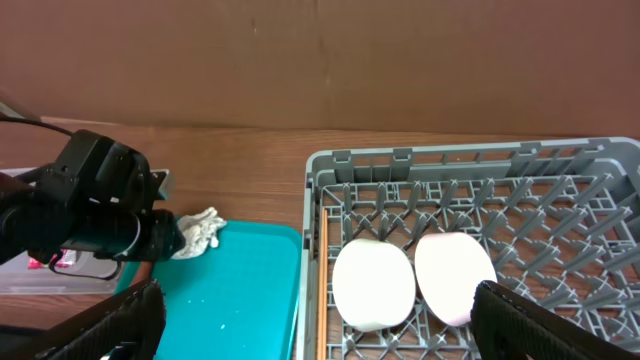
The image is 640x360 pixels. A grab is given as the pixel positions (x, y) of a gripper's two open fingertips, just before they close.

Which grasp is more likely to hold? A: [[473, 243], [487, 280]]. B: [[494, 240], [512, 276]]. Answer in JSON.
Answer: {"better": "B", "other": "misses"}

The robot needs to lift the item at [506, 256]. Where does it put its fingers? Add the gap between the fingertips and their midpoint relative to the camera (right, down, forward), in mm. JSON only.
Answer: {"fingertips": [[493, 248], [514, 269]], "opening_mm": 39, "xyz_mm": [280, 121, 484]}

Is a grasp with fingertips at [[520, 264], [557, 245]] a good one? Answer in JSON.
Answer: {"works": true}

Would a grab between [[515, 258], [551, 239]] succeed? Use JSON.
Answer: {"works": false, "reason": "slips"}

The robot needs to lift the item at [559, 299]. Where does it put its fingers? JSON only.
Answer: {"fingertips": [[536, 246], [574, 302]]}

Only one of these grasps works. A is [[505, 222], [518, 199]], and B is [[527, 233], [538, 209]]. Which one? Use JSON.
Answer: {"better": "B", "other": "misses"}

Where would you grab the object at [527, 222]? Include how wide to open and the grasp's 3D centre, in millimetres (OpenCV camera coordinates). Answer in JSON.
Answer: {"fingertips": [[518, 214], [540, 234]], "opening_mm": 40, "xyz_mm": [323, 70, 490]}

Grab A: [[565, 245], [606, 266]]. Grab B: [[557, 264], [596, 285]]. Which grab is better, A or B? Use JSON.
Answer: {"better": "A", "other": "misses"}

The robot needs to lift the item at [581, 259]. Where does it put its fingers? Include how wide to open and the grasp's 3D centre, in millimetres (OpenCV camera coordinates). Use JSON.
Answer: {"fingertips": [[570, 248], [597, 269]], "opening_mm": 39, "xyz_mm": [379, 114, 456]}

